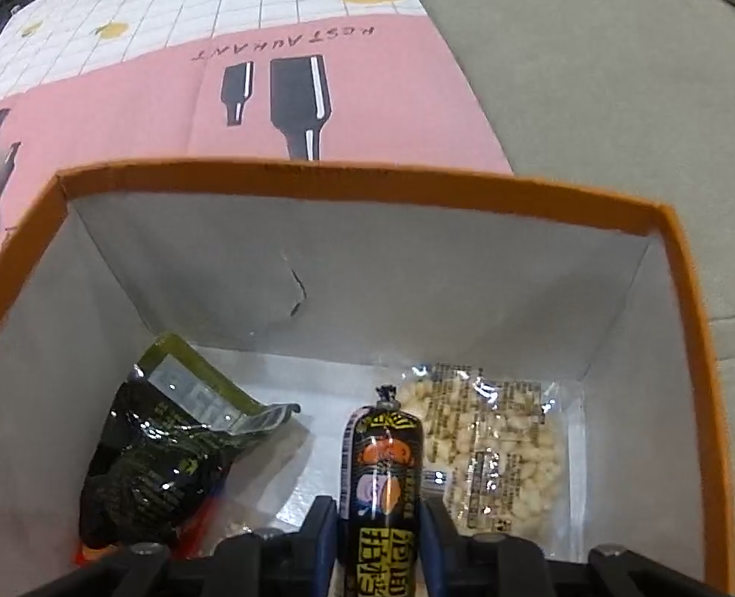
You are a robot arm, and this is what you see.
Prompt: Locate the dark green snack bag and estimate the distance from the camera (metres). It may not be in the frame, in which case answer NOT_FOUND.
Response: x=157, y=465, 0.19 m

Prompt: How far from the camera would you say the point at x=45, y=4 is?
Response: 0.71 m

Prompt: Can you see the black sausage stick? Answer yes or no.
Response: Yes

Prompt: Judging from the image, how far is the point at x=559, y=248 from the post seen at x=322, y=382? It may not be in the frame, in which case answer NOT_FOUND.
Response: NOT_FOUND

Prompt: Along the viewing direction, how far away is the point at x=179, y=270?
Response: 0.22 m

